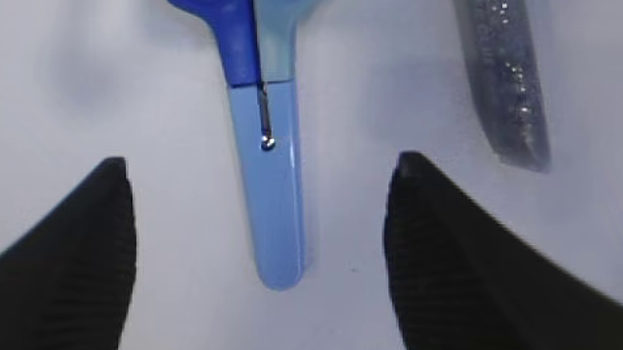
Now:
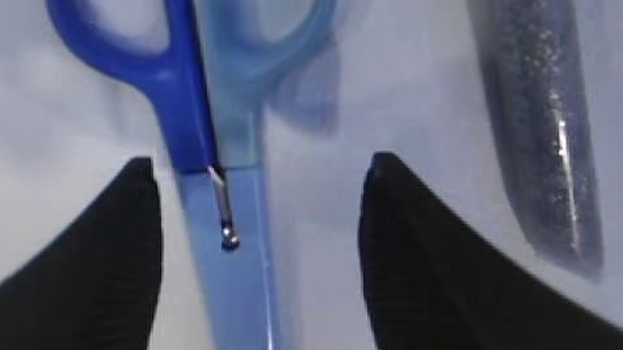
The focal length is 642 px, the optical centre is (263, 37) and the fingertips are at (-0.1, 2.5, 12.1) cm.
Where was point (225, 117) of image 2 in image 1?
[268, 41]
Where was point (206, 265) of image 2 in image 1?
[247, 163]
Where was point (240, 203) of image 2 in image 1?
[276, 112]
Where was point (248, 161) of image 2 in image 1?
[284, 77]
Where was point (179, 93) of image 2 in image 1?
[234, 23]
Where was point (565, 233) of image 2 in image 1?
[520, 132]
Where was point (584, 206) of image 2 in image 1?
[533, 109]
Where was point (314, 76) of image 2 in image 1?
[332, 16]
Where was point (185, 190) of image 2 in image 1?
[234, 101]
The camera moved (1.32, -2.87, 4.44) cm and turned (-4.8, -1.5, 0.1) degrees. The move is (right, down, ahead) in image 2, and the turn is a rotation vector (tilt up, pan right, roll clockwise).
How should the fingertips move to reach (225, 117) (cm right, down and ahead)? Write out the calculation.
In image 1: (268, 41)
Lens distortion: small
Corrected for the turn = (268, 41) rotated by (4.8, 1.5, -0.1) degrees = (285, -13)
Parallax in y = -13 - 117 = -130 px
Pixels from centre = -13 - 37 = -50 px
Depth = (focal length * move down - pixels from centre * move ahead) / parallax = (642 * (-2.87) - (-50) * 4.44) / (-130) = (-1842.54 - (-222)) / (-130) = -1620.54 / (-130) = 12.5 cm
Right of the camera = (x - centre x) * depth / focal length = (225 - 263) * 12.5 / 642 = -0.7 cm
Down from the camera = (y - centre y) * depth / focal length = (117 - 37) * 12.5 / 642 = 1.6 cm
Offset = (right, down, depth) - fingertips = (-0.7, 1.6, 12.5) - (-0.1, 2.5, 12.1) = (-0.6, -0.9, 0.4) cm
Would the fingertips close on that exact spot? maybe
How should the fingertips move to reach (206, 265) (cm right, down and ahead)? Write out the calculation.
In image 1: (247, 163)
Lens distortion: small
Corrected for the turn = (247, 163) rotated by (4.8, 1.5, -0.1) degrees = (264, 108)
Parallax in y = 108 - 265 = -157 px
Pixels from centre = 108 - 37 = 71 px
Depth = (focal length * move down - pixels from centre * move ahead) / parallax = (642 * (-2.87) - 71 * 4.44) / (-157) = (-1842.54 - 315.24) / (-157) = -2157.78 / (-157) = 13.7 cm
Right of the camera = (x - centre x) * depth / focal length = (206 - 263) * 13.7 / 642 = -1.2 cm
Down from the camera = (y - centre y) * depth / focal length = (265 - 37) * 13.7 / 642 = 4.9 cm
Offset = (right, down, depth) - fingertips = (-1.2, 4.9, 13.7) - (-0.1, 2.5, 12.1) = (-1.1, 2.4, 1.6) cm
Would the fingertips close on that exact spot? no
